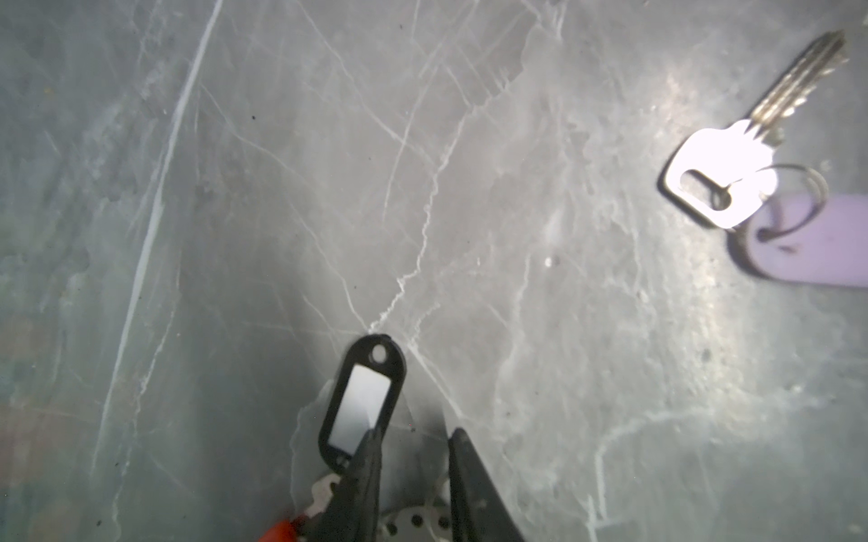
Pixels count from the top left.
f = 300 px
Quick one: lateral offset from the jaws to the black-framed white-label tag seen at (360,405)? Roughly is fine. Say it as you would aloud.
left: two centimetres

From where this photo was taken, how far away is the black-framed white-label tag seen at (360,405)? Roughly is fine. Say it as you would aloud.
eleven centimetres

